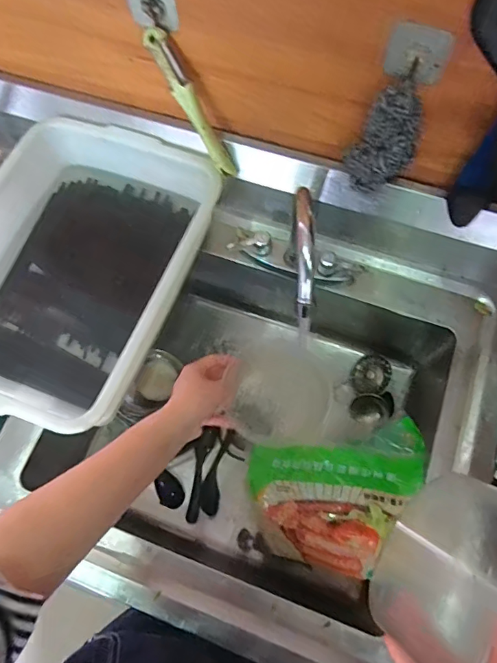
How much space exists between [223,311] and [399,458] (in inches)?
15.71

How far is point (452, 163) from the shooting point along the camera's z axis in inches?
21.45

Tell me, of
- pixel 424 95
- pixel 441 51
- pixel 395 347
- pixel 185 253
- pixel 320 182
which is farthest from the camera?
pixel 395 347

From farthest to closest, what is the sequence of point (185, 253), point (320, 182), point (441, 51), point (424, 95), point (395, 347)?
point (395, 347) → point (320, 182) → point (185, 253) → point (424, 95) → point (441, 51)

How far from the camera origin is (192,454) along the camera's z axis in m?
0.782

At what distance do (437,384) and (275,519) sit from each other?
29.7 centimetres

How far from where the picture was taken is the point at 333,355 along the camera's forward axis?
0.800 meters

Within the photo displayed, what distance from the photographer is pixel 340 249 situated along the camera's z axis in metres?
0.689

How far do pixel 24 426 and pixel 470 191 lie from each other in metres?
0.631

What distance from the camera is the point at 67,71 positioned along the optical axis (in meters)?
0.668

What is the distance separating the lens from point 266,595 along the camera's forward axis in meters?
0.560

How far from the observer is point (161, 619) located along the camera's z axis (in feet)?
1.740

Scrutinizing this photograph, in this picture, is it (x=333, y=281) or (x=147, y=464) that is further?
(x=333, y=281)

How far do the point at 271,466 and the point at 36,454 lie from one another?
0.317 metres

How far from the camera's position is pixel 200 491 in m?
0.748

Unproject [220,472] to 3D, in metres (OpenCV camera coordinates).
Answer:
(-0.047, 0.234, 0.768)

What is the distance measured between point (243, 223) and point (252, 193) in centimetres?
4.7

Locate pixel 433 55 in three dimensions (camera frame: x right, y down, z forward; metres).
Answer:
(0.179, -0.266, 0.447)

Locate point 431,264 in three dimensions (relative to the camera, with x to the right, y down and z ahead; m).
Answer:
(0.270, -0.099, 0.683)

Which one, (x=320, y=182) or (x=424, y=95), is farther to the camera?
(x=320, y=182)

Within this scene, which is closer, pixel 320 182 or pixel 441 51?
pixel 441 51

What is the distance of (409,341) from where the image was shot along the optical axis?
802 millimetres

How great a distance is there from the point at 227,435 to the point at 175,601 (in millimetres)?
283
